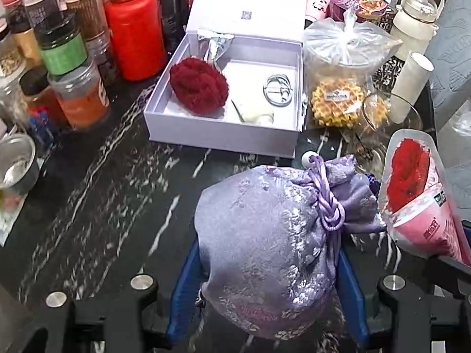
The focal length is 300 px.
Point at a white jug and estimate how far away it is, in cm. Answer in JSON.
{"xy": [416, 13], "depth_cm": 53.0}
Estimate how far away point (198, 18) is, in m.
0.525
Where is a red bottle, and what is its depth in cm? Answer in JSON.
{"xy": [134, 38], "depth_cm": 44.7}
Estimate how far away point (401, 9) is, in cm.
56.6
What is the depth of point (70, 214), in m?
0.344
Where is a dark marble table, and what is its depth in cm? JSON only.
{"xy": [81, 222], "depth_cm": 34.0}
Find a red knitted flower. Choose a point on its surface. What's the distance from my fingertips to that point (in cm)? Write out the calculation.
Where the fingertips would meet: pixel (263, 225), depth ~ 13.1 cm
Red knitted flower: pixel (197, 84), depth ~ 44.3 cm
Forward = object depth - fingertip depth = 44.3 - 13.1 = 31.2 cm
Right of the fingertips ~ -10.2 cm
Down from the fingertips ~ -13.3 cm
Straight-line distance = sqrt(forward**2 + right**2 + down**2) = sqrt(31.2**2 + (-10.2)**2 + (-13.3)**2) = 35.4 cm
